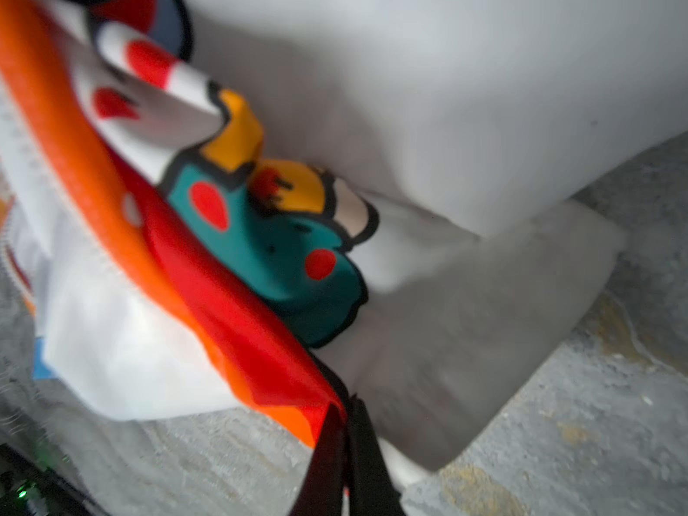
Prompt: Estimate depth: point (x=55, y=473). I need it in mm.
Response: 341

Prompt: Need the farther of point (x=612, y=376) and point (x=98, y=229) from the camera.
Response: point (x=612, y=376)

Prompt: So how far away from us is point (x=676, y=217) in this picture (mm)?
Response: 92

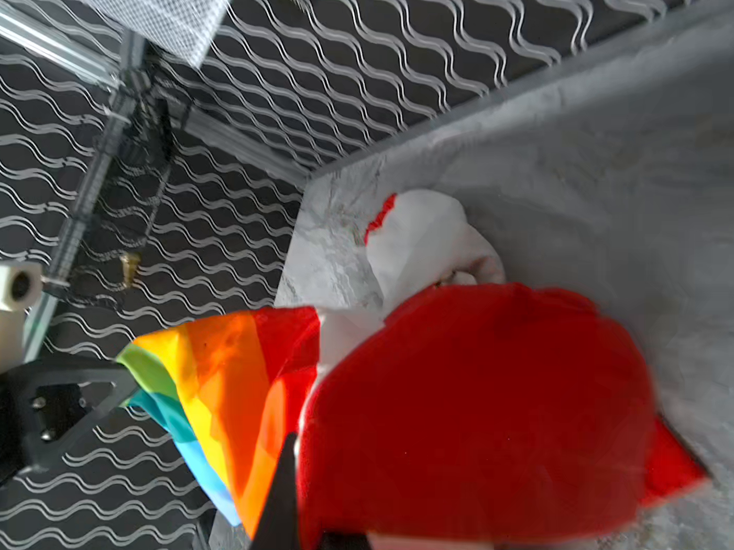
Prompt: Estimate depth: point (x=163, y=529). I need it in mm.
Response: 655

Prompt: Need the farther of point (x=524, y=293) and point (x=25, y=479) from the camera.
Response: point (x=25, y=479)

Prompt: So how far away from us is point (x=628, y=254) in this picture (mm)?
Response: 295

